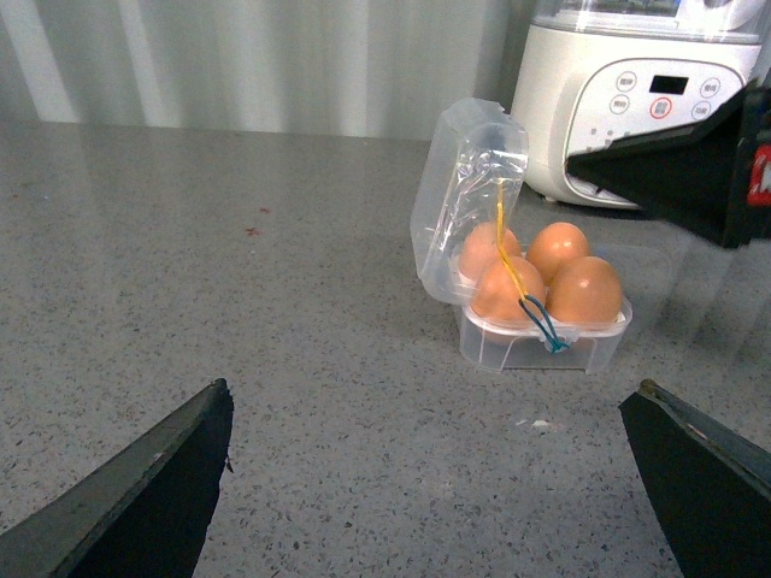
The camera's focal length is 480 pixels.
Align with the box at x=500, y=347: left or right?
Right.
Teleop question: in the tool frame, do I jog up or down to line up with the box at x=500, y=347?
Down.
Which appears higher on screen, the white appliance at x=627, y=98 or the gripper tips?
The white appliance at x=627, y=98.
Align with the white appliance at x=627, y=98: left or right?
Right.
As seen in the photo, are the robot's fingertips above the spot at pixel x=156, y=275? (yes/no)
No.
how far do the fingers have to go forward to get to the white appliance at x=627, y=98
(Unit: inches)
15.0 inches.
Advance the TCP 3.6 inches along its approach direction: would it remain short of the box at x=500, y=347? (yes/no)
Yes.
